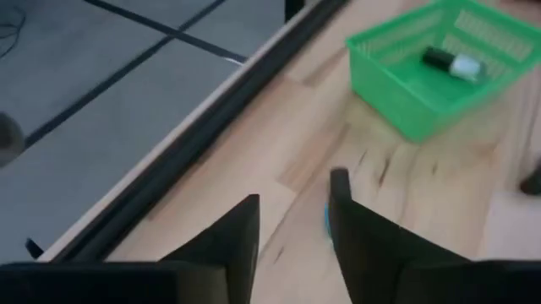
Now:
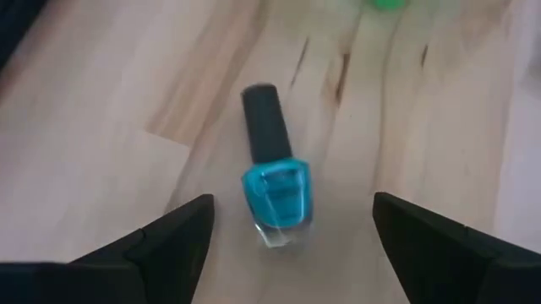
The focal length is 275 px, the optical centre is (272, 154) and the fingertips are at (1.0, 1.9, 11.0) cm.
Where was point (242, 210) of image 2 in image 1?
[321, 229]
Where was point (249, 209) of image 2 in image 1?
[326, 230]
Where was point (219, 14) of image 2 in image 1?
[321, 130]
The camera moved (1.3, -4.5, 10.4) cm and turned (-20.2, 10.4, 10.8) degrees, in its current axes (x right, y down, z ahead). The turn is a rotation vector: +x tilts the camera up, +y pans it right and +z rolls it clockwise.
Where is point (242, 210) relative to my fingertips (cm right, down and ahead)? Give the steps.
Match in image 1: (321, 229)
Lens distortion: small
Corrected for the turn = (321, 229) rotated by (20.2, -10.4, -10.8) degrees = (273, 125)
Disparity in y = 125 - 210 = -85 px
Pixels from centre = 125 - 154 = -29 px
Depth = (focal length * move down - pixels from centre * move ahead) / disparity = (275 * (-4.5) - (-29) * 10.4) / (-85) = (-1237.5 - (-301.6)) / (-85) = -935.9 / (-85) = 11.0 cm
Right of the camera = (x - centre x) * depth / focal length = (242 - 272) * 11.0 / 275 = -1.2 cm
Down from the camera = (y - centre y) * depth / focal length = (210 - 154) * 11.0 / 275 = 2.2 cm
Offset = (right, down, depth) - fingertips = (-1.2, 2.2, 11.0) - (1.0, 1.9, 11.0) = (-2.2, 0.3, 0.0) cm
Between the fingers? maybe
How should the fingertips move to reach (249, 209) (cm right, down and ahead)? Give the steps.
Match in image 1: (326, 230)
Lens distortion: small
Corrected for the turn = (326, 230) rotated by (20.2, -10.4, -10.8) degrees = (278, 125)
Disparity in y = 125 - 209 = -84 px
Pixels from centre = 125 - 154 = -29 px
Depth = (focal length * move down - pixels from centre * move ahead) / disparity = (275 * (-4.5) - (-29) * 10.4) / (-84) = (-1237.5 - (-301.6)) / (-84) = -935.9 / (-84) = 11.1 cm
Right of the camera = (x - centre x) * depth / focal length = (249 - 272) * 11.1 / 275 = -0.9 cm
Down from the camera = (y - centre y) * depth / focal length = (209 - 154) * 11.1 / 275 = 2.2 cm
Offset = (right, down, depth) - fingertips = (-0.9, 2.2, 11.1) - (1.0, 1.9, 11.0) = (-1.9, 0.3, 0.1) cm
Between the fingers? yes
